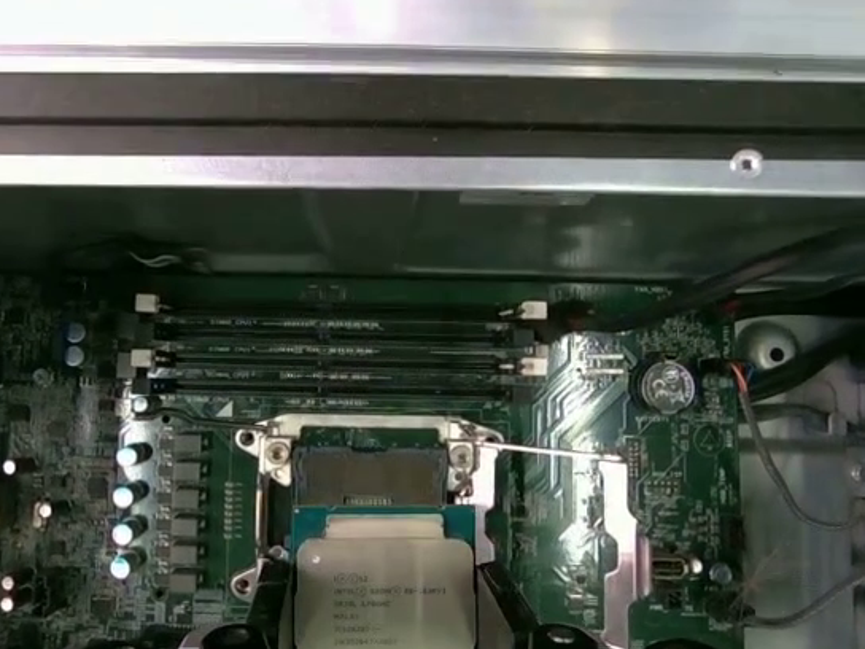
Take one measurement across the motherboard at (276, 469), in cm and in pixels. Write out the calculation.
Physical size ≈ 28.1 cm
Opposite edges: (6, 483), (735, 446)
Size in pixels = sqrt((735 - 6)^2 + (483 - 446)^2) = 730 px
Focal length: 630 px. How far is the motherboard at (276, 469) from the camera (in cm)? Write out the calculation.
Depth = focal length * physical size / size in pixels = 630 * 28.1 / 730 = 24.3 cm
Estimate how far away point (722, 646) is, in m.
0.236
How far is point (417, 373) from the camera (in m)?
0.243
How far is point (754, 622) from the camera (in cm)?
23.5
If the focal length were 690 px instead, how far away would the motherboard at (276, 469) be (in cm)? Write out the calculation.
Depth = focal length * physical size / size in pixels = 690 * 28.1 / 730 = 26.6 cm
